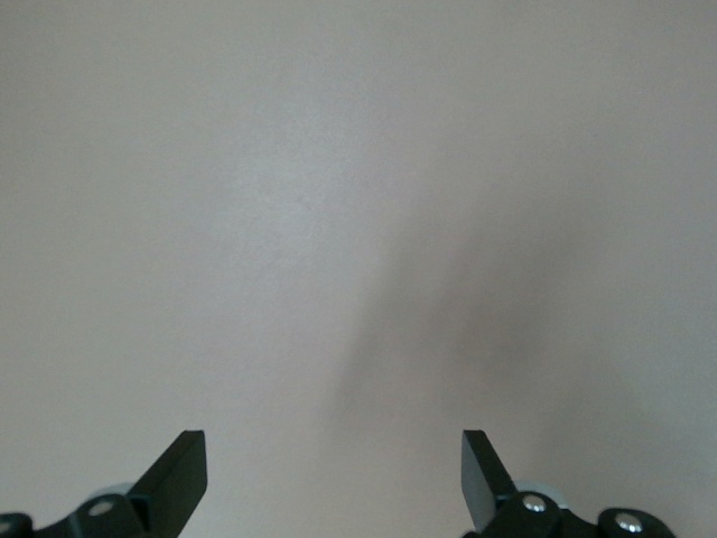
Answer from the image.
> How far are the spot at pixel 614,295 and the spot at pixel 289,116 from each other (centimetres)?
29.2 centimetres
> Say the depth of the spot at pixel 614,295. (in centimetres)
34.3 centimetres
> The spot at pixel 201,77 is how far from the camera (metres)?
0.332 metres
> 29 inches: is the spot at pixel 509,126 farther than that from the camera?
nope
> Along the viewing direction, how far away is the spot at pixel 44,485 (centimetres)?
37.4 centimetres
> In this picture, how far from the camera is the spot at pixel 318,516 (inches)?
14.6 inches
